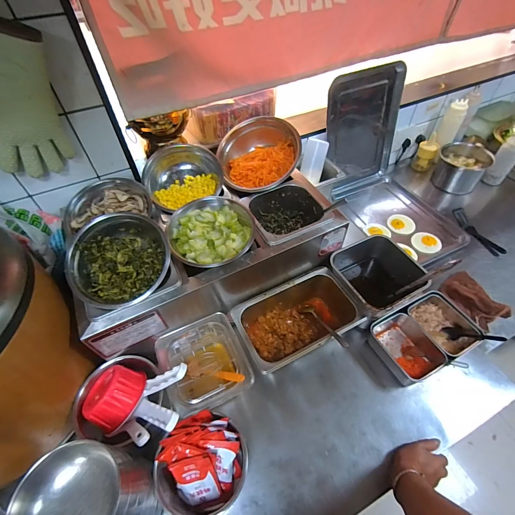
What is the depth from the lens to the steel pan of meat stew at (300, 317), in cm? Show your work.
Edge pixels: (245, 344), (346, 293)
Real span across the line of sight ≈ 26.2 cm
Apparent span = sqrt((346 - 245)^2 + (344 - 293)^2) = 113 px
Focal length ≈ 300 px
Depth = focal length * real span / apparent span = 300 * 26.2 / 113 = 69.6 cm
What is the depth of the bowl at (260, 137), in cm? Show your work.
Edge pixels: (216, 153), (301, 153)
Real span across the line of sight ≈ 21.6 cm
Apparent span = 301 - 216 = 85 px
Depth = focal length * real span / apparent span = 300 * 21.6 / 85 = 76.2 cm
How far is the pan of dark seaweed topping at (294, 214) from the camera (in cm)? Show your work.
Edge pixels: (257, 228), (316, 200)
Real span across the line of sight ≈ 15.6 cm
Apparent span = sqrt((316 - 257)^2 + (228 - 200)^2) = 65 px
Depth = focal length * real span / apparent span = 300 * 15.6 / 65 = 72.0 cm
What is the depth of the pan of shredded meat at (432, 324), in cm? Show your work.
Edge pixels: (419, 300), (471, 349)
Real span across the line of sight ≈ 16.8 cm
Apparent span = sqrt((471 - 419)^2 + (349 - 300)^2) = 71 px
Depth = focal length * real span / apparent span = 300 * 16.8 / 71 = 71.0 cm
